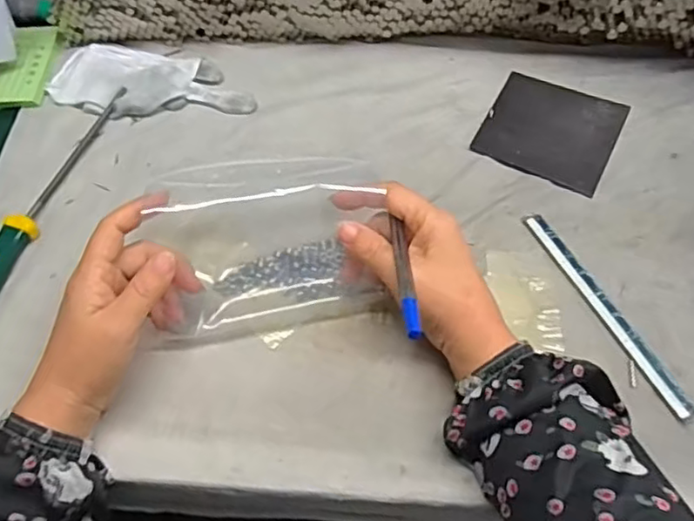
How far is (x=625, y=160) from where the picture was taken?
489mm

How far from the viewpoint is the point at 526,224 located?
0.457m

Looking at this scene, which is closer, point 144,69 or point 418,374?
point 418,374

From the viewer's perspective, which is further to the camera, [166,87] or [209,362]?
[166,87]

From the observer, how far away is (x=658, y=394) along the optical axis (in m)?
0.395

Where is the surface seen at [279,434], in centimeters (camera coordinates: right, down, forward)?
(-4.2, 10.4, 38.5)

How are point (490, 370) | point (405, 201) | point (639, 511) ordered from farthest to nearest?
point (405, 201) → point (490, 370) → point (639, 511)

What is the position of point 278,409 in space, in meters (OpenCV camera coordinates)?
(-0.044, 0.091, 0.393)

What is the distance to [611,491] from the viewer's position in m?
0.308

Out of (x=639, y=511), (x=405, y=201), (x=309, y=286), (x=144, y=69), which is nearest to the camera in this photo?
(x=639, y=511)

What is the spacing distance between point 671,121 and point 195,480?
1.464 ft

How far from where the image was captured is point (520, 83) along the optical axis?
52.9 cm

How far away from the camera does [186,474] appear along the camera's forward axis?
0.372m

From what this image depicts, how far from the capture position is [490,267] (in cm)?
44.1

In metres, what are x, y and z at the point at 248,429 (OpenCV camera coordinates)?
(-0.061, 0.101, 0.386)

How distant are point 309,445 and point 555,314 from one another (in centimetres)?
18.1

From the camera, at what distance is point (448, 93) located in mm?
524

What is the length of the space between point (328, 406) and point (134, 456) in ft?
0.392

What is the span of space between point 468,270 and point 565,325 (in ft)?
0.303

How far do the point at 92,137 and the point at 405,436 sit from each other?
0.340 m

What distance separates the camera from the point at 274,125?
19.93 inches

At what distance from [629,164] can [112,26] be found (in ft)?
1.490

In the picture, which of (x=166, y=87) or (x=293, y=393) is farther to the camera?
(x=166, y=87)
